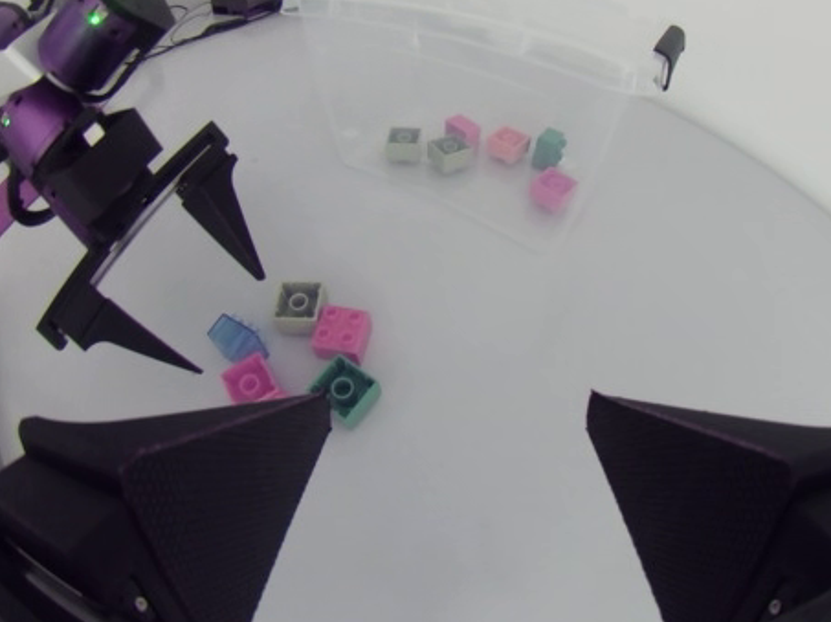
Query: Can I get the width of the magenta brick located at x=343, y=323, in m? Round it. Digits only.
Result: 0.04
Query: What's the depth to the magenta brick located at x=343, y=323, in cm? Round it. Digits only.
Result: 26
